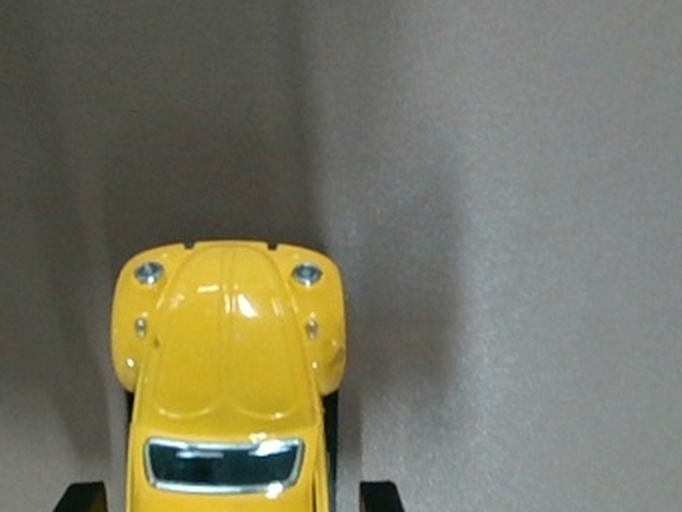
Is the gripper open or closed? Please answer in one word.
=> Open
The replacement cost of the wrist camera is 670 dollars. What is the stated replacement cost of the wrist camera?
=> The stated replacement cost is 670 dollars.
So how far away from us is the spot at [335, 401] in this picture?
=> around 17.6 centimeters
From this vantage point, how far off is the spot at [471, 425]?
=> around 18.3 centimeters
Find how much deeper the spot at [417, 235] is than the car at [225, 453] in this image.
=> around 4.8 centimeters
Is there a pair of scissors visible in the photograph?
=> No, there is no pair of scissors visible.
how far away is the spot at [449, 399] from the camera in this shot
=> around 18.1 centimeters
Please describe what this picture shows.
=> The picture shows a yellow toy car, viewed from above, on a plain grey surface, with two dark gripper fingertips at the bottom edge.
